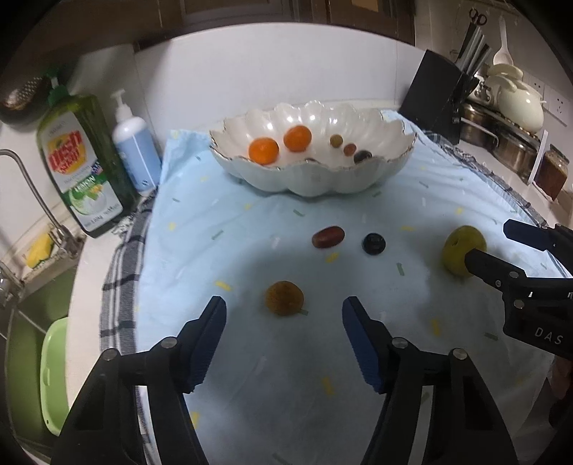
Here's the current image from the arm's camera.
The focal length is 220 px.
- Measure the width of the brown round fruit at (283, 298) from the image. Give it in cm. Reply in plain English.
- I'd put it at 2.8 cm.
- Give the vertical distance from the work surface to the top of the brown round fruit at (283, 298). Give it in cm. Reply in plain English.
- It reaches 1.7 cm.
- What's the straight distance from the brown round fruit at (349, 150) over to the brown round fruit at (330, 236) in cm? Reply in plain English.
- It comes to 18.5 cm.
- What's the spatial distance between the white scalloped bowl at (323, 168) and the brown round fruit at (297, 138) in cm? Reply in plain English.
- My estimate is 16.4 cm.
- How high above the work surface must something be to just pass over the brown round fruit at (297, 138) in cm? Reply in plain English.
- Its top is 4.2 cm up.
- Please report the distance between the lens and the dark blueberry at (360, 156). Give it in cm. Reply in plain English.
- It's roughly 27.2 cm from the lens.
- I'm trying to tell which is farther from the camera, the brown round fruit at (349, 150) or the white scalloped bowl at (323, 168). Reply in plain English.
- The brown round fruit is further away.
